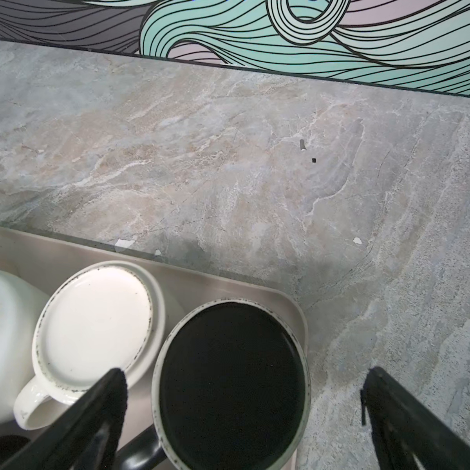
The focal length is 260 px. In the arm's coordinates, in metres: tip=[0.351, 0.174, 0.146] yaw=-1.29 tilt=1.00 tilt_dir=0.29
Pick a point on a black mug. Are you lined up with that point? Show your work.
Black mug: at (231, 415)
Going straight down, the gripper lands at: (241, 386)
Error right in the picture ≈ -0.004 m
Error up in the picture ≈ -0.011 m
Picture right, in the arm's axes = (cos(yaw), sin(yaw)) = (cos(-1.29), sin(-1.29)) = (0.277, -0.961)
Picture up, in the arm's axes = (-sin(yaw), cos(yaw)) = (0.961, 0.277)
Move = error right · picture right + error up · picture up = -0.004 · (0.277, -0.961) + (-0.011) · (0.961, 0.277) = (-0.012, 0.001) m
Target = tip + move = (0.351, 0.174) + (-0.012, 0.001) = (0.339, 0.175) m
Distance to move = √((-0.012)² + 0.001²) = 0.012 m
Lined up (within 0.02 m)? 0.012 < 0.02, so yes
